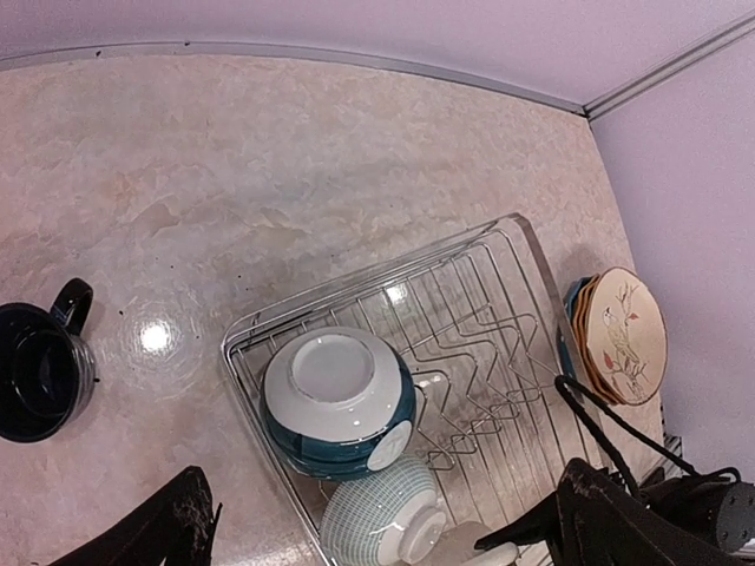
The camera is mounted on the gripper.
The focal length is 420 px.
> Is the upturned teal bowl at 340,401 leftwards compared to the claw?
yep
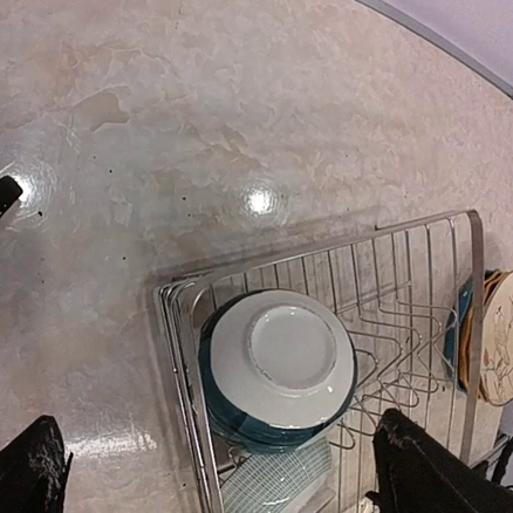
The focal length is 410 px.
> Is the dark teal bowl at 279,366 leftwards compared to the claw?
nope
